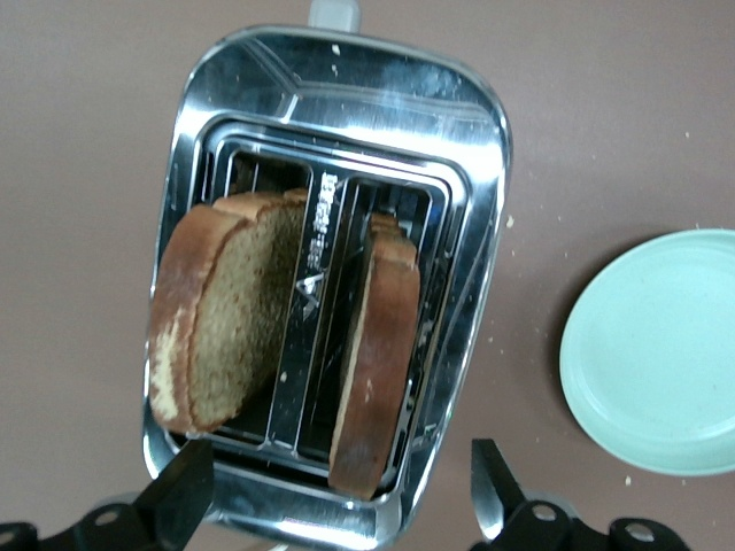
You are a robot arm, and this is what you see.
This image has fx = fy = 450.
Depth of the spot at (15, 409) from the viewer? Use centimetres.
The depth is 44.7 cm.
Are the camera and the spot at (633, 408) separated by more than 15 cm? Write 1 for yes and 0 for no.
1
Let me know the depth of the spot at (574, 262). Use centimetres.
35.9 cm, roughly.
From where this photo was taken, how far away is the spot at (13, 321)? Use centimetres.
42.8 cm from the camera.
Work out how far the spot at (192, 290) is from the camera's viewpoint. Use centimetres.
Looks like 15.6 cm.
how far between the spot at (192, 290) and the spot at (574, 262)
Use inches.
It's about 12.0 in.
